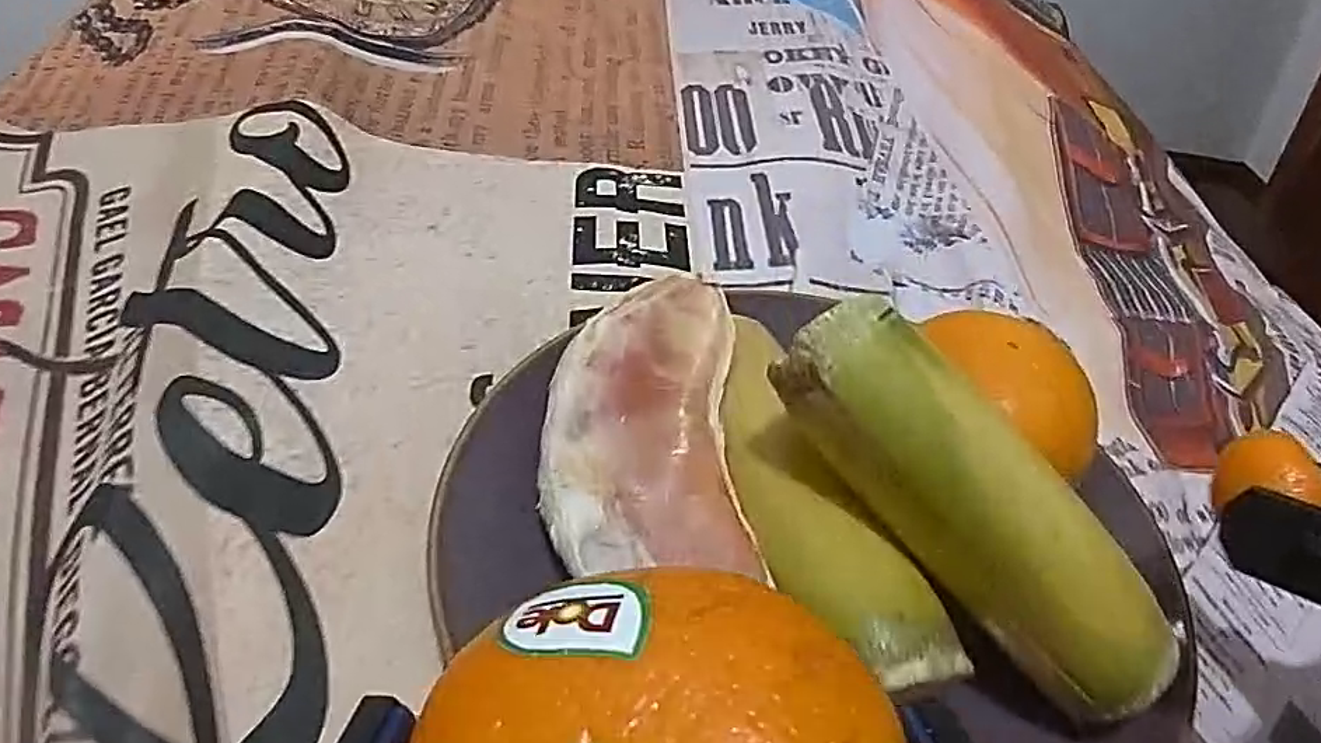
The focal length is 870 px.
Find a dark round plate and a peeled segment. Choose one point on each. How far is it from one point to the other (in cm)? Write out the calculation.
Dark round plate: pixel (489, 541), depth ≈ 18.9 cm
Peeled segment: pixel (638, 485), depth ≈ 19.2 cm
Difference in the image plane ≈ 3.5 cm
Depth difference = 19.2 - 18.9 = 0.3 cm
Distance = √(difference in the image plane² + depth difference²) = √(3.5² + 0.3²) = 3.5 cm
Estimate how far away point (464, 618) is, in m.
0.175
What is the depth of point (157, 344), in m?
0.213
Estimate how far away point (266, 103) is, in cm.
28.6
